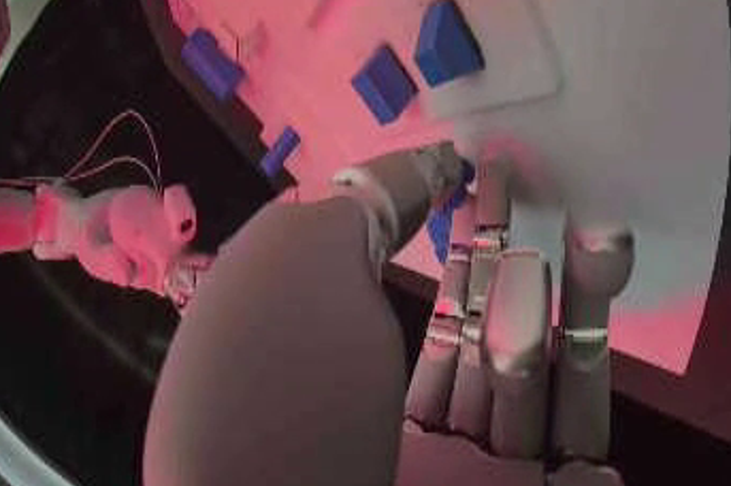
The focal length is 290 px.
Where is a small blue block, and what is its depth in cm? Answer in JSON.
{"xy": [444, 50], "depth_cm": 7.9}
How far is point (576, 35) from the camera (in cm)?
6.3
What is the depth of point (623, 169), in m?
0.082
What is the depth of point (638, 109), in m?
0.064
